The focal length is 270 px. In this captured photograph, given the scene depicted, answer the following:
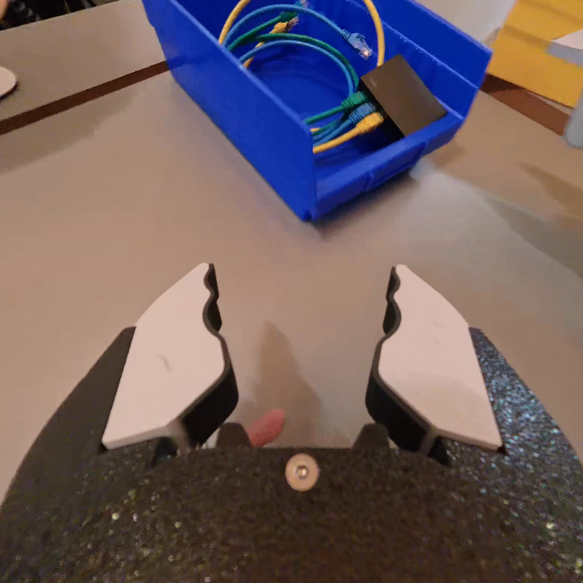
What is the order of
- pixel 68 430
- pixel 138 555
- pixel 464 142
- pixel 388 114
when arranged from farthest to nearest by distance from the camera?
pixel 464 142, pixel 388 114, pixel 68 430, pixel 138 555

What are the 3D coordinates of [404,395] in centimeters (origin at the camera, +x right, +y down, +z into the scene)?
(2.8, 2.5, 6.5)

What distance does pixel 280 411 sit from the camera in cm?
19.7

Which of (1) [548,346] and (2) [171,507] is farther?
(1) [548,346]

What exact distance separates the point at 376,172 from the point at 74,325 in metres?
0.273

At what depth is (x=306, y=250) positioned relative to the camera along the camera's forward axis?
253 millimetres

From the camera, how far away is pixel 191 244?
0.812 feet

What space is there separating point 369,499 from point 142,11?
0.603 metres

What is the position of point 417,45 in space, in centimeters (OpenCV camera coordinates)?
(13.1, -25.4, 26.8)

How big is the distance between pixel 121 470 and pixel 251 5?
467 millimetres

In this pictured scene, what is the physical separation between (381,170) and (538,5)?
12.37 inches

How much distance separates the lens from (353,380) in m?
0.209

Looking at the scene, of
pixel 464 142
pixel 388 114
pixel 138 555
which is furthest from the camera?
pixel 464 142

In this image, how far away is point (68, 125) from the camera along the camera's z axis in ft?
0.965

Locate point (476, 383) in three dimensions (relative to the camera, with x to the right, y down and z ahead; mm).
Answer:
(47, 23, 67)

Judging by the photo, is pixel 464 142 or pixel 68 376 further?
pixel 464 142

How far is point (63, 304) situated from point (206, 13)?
1.146ft

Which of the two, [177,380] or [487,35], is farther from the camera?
[487,35]

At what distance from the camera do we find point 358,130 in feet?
0.902

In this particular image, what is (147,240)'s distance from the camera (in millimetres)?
246

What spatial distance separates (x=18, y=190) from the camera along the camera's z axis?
257 mm

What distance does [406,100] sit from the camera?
26.9cm

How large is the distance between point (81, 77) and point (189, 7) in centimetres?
15.0
